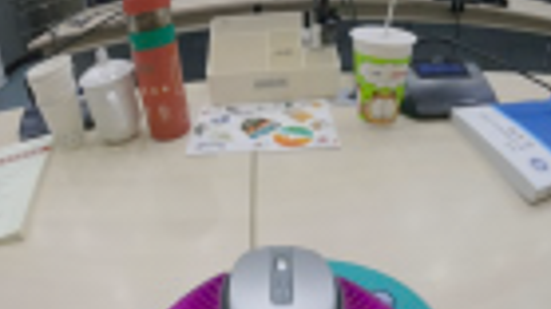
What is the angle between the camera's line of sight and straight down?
Approximately 55°
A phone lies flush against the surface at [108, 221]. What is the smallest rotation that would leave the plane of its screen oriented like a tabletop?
Approximately 0°
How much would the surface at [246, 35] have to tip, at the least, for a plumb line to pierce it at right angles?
Approximately 28°
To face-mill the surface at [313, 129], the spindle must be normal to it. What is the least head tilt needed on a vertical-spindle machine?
Approximately 1°
